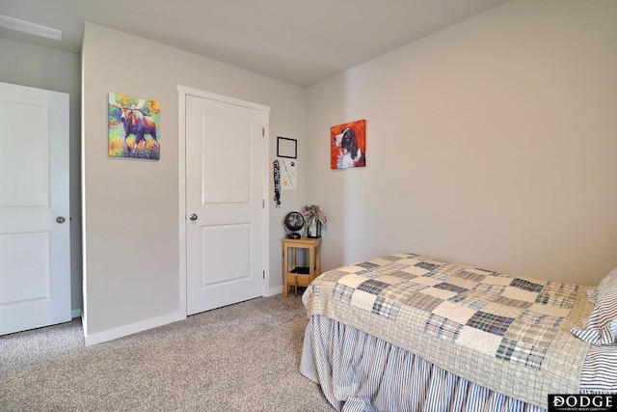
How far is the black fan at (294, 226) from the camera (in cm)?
326.2
